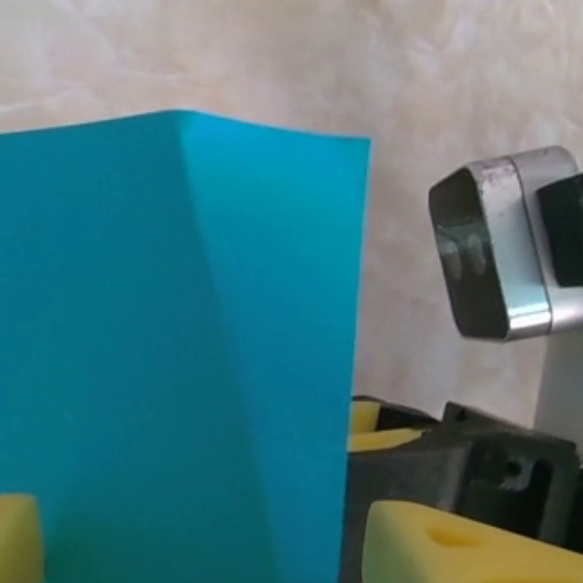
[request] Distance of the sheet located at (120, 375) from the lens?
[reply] Somewhere near 9.7 centimeters.
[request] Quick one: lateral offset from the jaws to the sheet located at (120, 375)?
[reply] Close to 1.1 centimeters left.
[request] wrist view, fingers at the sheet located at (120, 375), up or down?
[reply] Up.
